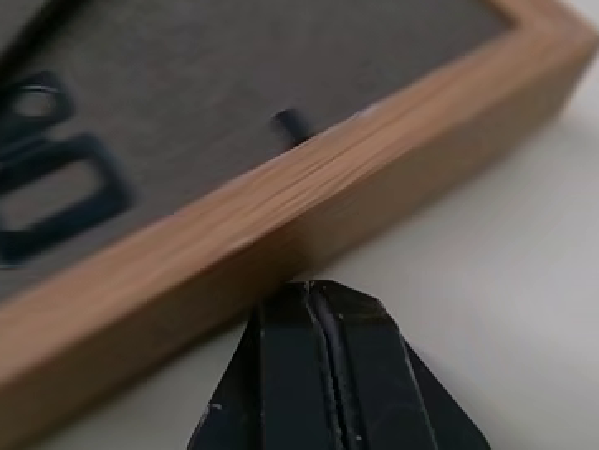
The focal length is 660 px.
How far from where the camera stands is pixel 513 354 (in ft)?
0.326

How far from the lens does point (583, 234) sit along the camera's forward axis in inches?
4.39

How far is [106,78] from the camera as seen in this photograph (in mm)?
103

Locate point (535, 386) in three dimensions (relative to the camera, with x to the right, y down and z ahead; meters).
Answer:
(0.034, 0.023, 0.097)

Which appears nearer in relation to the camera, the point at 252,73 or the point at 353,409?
the point at 353,409

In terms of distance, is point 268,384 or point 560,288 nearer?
point 268,384

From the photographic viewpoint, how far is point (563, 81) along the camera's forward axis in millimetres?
105

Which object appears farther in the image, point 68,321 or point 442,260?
point 442,260

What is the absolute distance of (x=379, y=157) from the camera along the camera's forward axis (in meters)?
0.090

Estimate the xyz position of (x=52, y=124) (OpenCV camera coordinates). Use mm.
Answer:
(-38, -15, 98)

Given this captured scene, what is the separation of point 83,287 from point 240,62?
0.046 metres

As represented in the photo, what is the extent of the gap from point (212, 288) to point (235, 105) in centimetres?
3.0

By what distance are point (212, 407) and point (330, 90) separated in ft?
0.172

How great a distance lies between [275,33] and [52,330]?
60 mm

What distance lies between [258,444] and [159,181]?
0.043 m

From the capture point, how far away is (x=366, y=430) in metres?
0.063

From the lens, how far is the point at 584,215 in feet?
0.373

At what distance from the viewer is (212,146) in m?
0.094

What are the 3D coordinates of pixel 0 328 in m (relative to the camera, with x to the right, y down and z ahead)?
(-0.036, 0.012, 0.075)

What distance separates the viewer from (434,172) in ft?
0.326

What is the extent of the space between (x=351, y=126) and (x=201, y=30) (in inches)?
1.34
